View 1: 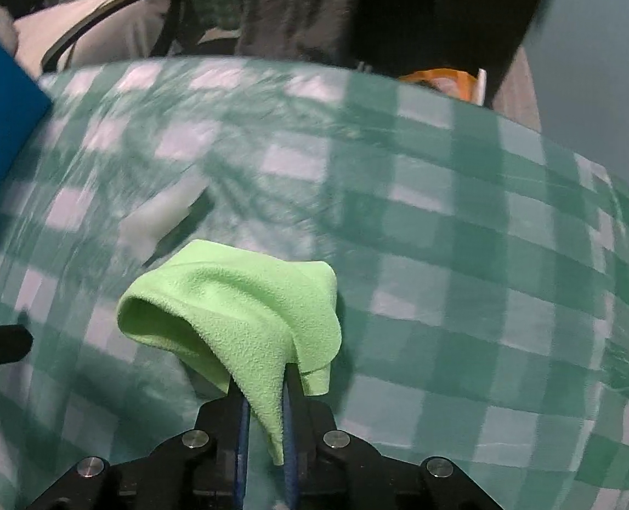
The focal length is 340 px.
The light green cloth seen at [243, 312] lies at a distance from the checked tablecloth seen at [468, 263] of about 11.5 cm.
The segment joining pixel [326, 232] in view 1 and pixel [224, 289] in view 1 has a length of 6.8 cm.
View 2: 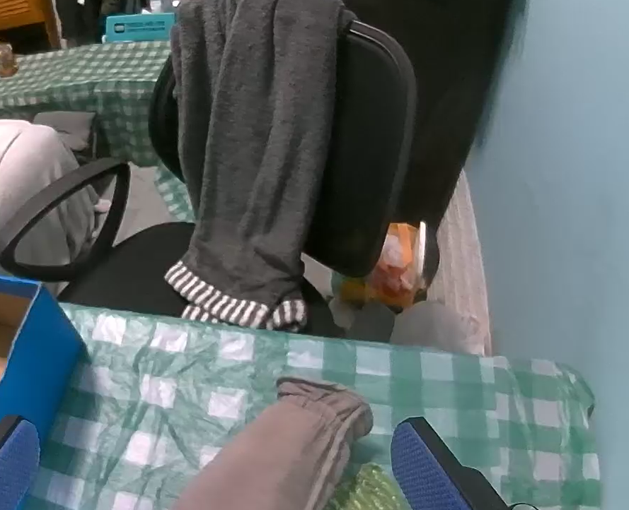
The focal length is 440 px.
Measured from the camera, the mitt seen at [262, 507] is 26.9 cm away.
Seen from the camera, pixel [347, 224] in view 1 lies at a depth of 16.7 cm.
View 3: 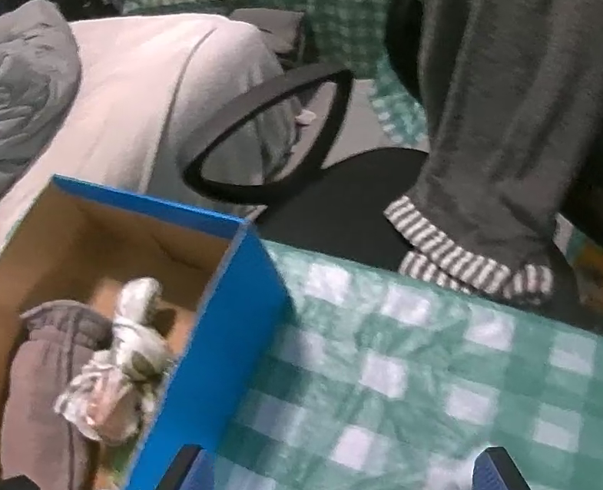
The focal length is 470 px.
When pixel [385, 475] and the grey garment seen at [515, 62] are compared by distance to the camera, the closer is pixel [385, 475].
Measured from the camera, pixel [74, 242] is 43.7 cm away.
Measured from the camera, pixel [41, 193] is 38.9 cm away.
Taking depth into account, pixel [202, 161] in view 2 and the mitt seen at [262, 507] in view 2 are 57.2 cm apart.
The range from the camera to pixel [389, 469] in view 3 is 30.7 cm.
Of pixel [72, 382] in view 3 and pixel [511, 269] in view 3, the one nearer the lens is pixel [72, 382] in view 3.
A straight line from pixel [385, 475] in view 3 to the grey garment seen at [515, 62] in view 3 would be 47.2 cm long.
